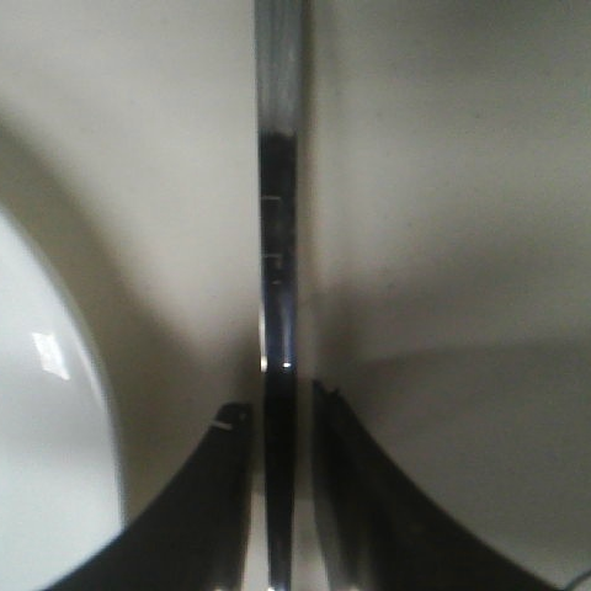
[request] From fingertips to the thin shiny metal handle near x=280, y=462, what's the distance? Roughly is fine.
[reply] 1 centimeter
